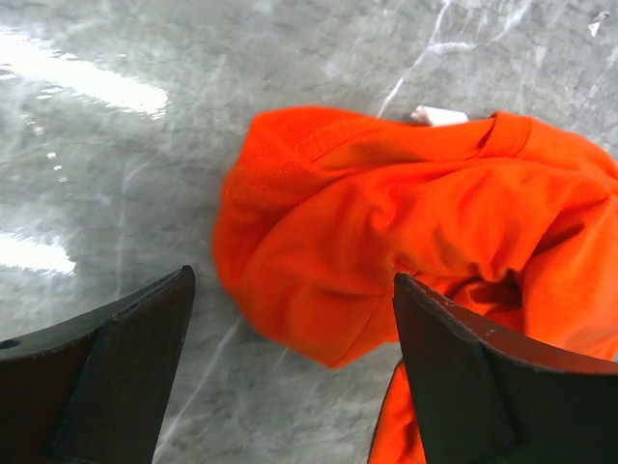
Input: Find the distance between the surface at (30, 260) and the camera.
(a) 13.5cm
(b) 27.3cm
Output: a
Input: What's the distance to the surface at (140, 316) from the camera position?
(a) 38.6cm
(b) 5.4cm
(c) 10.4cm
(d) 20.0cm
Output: c
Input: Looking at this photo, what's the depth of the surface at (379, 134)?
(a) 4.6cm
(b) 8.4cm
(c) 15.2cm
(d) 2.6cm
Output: c
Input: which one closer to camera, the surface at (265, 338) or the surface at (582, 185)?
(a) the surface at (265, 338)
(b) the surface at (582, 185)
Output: b
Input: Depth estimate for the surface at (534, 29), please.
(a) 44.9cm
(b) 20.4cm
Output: b
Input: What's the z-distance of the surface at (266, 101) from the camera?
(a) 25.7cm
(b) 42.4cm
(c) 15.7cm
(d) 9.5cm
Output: c
